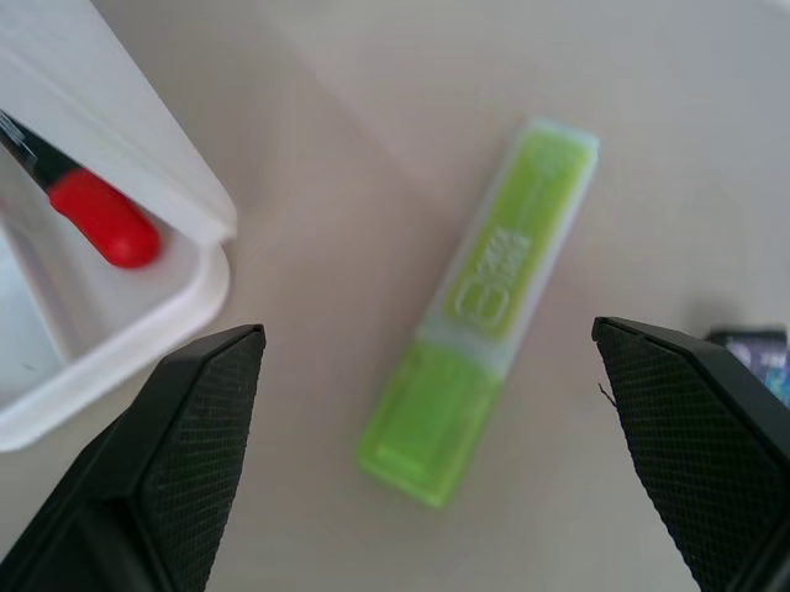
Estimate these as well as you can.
1. How broad is the highlighter?
(A) 3.0 centimetres
(B) 4.4 centimetres
(A)
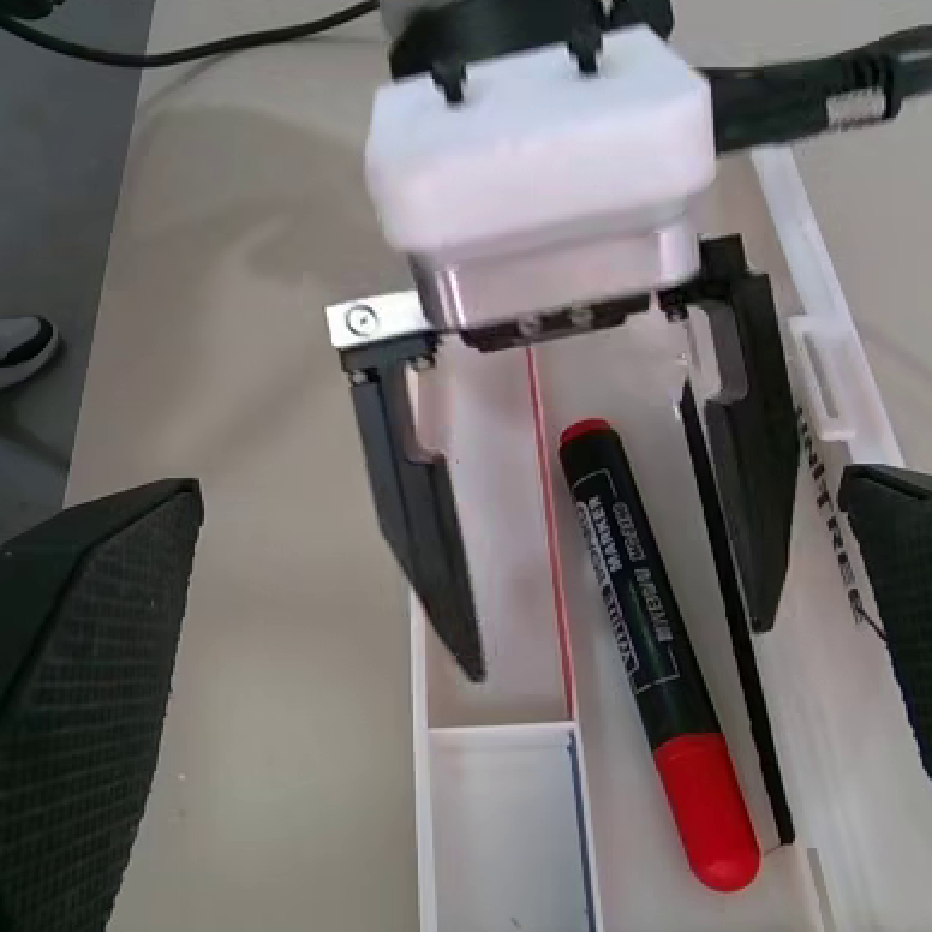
2. How broad is the marker?
1.8 centimetres
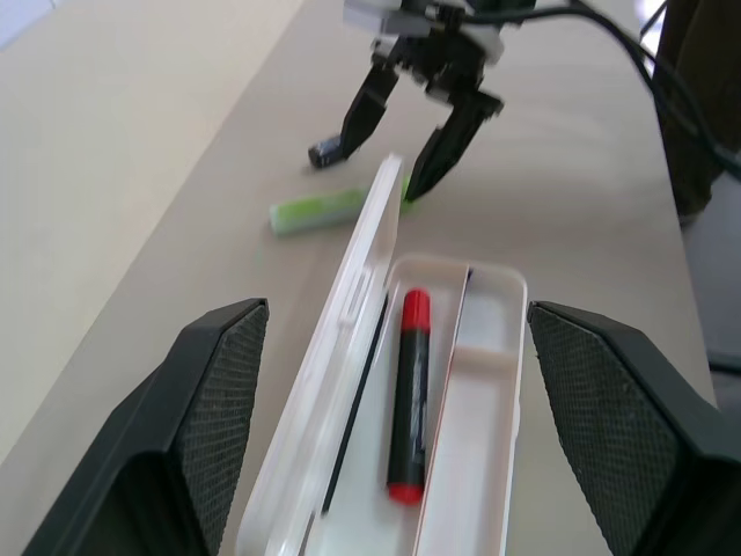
3. How broad is the red marker?
(A) 3.3 centimetres
(B) 1.6 centimetres
(C) 6.6 centimetres
(B)
